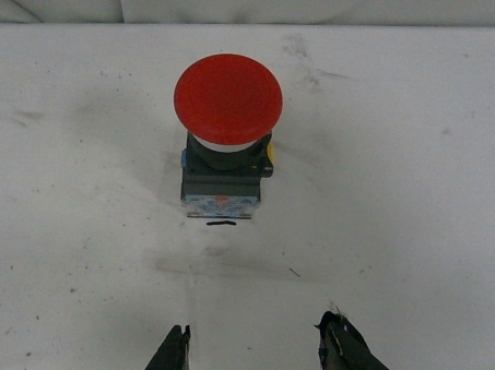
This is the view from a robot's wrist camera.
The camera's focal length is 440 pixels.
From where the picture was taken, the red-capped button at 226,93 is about 15.5 centimeters away.
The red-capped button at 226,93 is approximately 3.8 centimeters in width.
